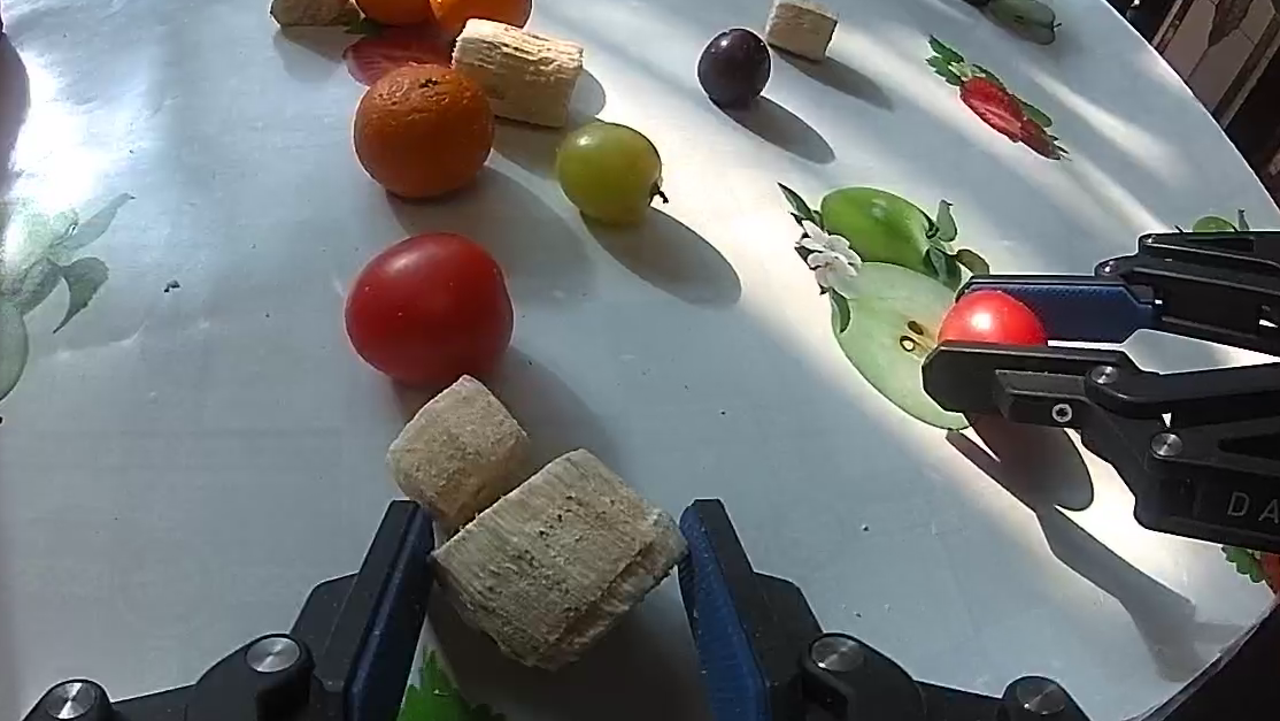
If the camera turned toward the orange mandarin at pixel [423, 131] and badly overshot, from which edge of the view would the orange mandarin at pixel [423, 131] leave, left or right?
right
From the camera's viewpoint, should the dark purple plum at pixel [733, 68] be moved left or right to close the sideways gap to the smaller beige cylindrical block at pixel [460, 451]?
left
To tow the dark purple plum at pixel [733, 68] farther from the orange mandarin at pixel [423, 131], which way should the robot drag it, left or right?
right
Rebuilding this photo as paper cutout layers, should the dark purple plum at pixel [733, 68] be placed behind the smaller beige cylindrical block at pixel [460, 451]?
yes
